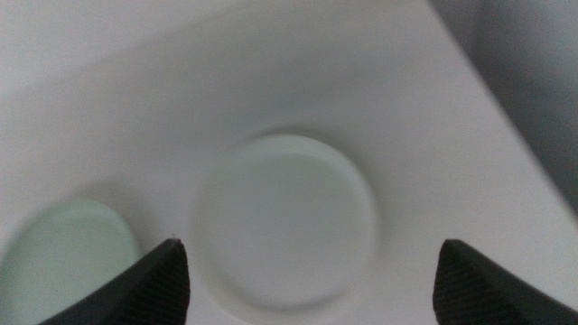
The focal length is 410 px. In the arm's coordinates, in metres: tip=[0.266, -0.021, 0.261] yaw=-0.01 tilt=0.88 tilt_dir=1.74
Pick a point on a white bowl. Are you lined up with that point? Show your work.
White bowl: pixel (288, 221)
Spot straight below the gripper: below the image
Offset right in the image: about -0.061 m
Offset up in the image: about 0.119 m
Image right, in the arm's axes = (cos(yaw), sin(yaw)) = (cos(-0.01), sin(-0.01)) = (1.000, -0.010)
Image up, in the arm's axes = (-sin(yaw), cos(yaw)) = (0.010, 1.000)
Move = offset right * image right + offset up * image up = -0.061 * (1.000, -0.010) + 0.119 * (0.010, 1.000) = (-0.060, 0.120) m
Target = tip + move = (0.266, -0.021) + (-0.060, 0.120) = (0.206, 0.099) m
Distance to move = sqrt((-0.060)^2 + 0.120^2) = 0.134 m
Lined up (within 0.02 m)? 0.134 >= 0.02, so no
